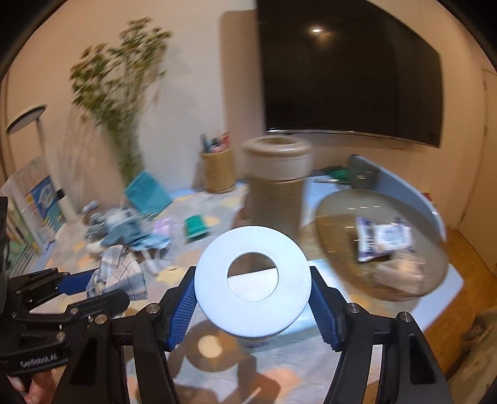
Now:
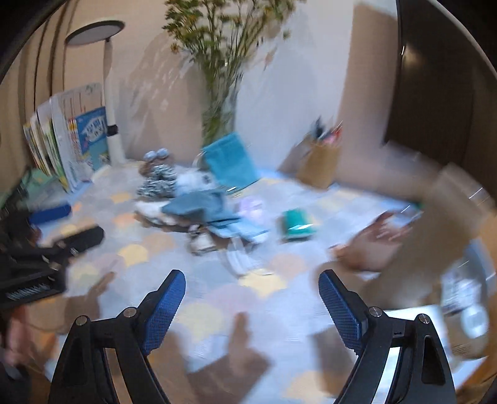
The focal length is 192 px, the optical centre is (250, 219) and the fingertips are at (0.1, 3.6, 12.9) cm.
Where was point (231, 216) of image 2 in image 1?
[144, 235]
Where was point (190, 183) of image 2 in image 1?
[117, 220]
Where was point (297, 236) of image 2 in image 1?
[195, 235]
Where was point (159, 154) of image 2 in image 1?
[91, 206]
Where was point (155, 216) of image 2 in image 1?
[100, 251]
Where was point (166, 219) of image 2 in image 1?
[105, 251]
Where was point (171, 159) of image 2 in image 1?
[101, 207]
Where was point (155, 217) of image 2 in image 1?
[100, 252]
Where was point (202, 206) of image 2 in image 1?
[121, 234]
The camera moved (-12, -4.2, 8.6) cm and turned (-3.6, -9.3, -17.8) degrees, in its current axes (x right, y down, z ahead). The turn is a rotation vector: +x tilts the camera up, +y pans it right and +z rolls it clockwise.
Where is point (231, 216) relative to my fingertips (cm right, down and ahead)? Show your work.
In image 1: (144, 235)
Lens distortion: too large to triangulate
Estimated depth ≈ 26.2 cm
Right of the camera = (x - centre x) · depth / focal length = (231 - 250) · 26.2 / 192 = -2.6 cm
Down from the camera = (y - centre y) · depth / focal length = (216 - 219) · 26.2 / 192 = -0.4 cm
Offset = (right, down, depth) - fingertips = (-2.6, -0.4, 26.2) - (0.1, 3.6, 12.9) = (-2.7, -4.0, 13.3) cm
Would the fingertips close on that exact spot? no
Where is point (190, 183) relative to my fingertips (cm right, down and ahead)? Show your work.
In image 1: (117, 220)
Lens distortion: too large to triangulate
Estimated depth ≈ 30.8 cm
Right of the camera ≈ -10.0 cm
Down from the camera ≈ -6.2 cm
Offset = (right, down, depth) - fingertips = (-10.0, -6.2, 30.8) - (0.1, 3.6, 12.9) = (-10.1, -9.8, 17.9) cm
Would the fingertips close on that exact spot? no
